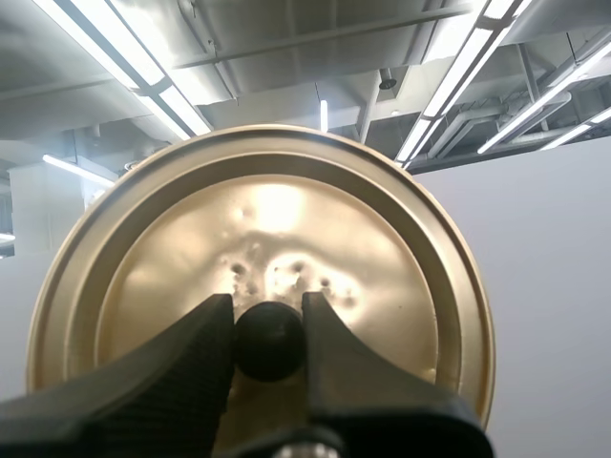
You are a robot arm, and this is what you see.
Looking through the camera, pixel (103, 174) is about 355 cm away.
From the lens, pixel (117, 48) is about 174 cm away.
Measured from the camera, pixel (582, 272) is 44 cm away.
